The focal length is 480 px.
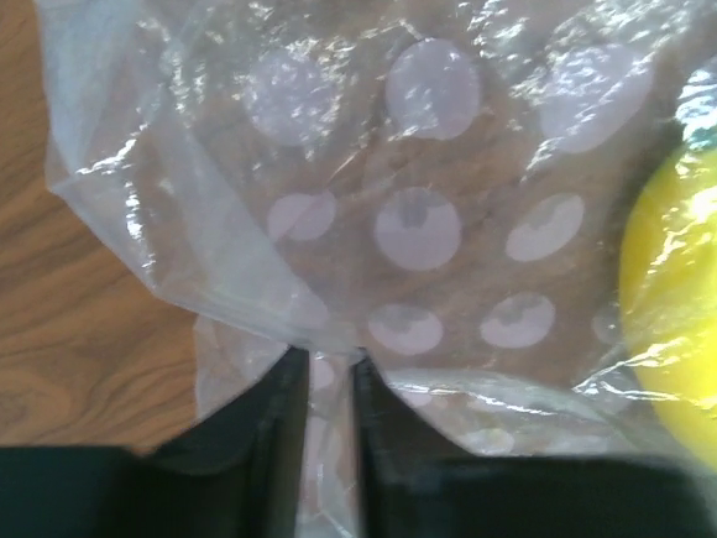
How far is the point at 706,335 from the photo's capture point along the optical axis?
0.487 feet

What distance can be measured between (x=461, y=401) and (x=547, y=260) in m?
0.076

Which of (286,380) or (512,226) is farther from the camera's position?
(512,226)

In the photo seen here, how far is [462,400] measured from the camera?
0.206 metres

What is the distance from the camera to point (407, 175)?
151 millimetres

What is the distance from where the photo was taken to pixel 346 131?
0.145m

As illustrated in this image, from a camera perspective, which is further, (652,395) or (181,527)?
(652,395)

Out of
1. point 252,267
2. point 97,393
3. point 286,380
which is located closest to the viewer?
point 286,380

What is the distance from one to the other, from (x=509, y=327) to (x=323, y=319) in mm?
73

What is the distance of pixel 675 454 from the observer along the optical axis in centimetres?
17.9

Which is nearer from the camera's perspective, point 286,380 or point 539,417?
point 286,380

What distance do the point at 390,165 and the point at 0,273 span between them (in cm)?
16.1

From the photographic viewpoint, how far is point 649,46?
0.121 metres

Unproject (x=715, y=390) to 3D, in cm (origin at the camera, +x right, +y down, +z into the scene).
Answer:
(11.7, 4.0, 15.6)

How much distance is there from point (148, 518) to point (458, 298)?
152 mm

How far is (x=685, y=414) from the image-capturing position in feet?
0.545

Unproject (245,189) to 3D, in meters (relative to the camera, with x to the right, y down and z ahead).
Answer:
(-0.038, -0.027, 0.163)

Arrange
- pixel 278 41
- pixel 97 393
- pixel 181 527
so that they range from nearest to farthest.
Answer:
pixel 181 527
pixel 278 41
pixel 97 393

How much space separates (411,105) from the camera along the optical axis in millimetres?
138

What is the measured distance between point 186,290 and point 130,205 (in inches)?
1.53

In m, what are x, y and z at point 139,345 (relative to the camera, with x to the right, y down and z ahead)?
(-0.094, 0.033, 0.206)

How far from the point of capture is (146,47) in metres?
0.137

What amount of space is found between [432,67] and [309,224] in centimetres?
6.6
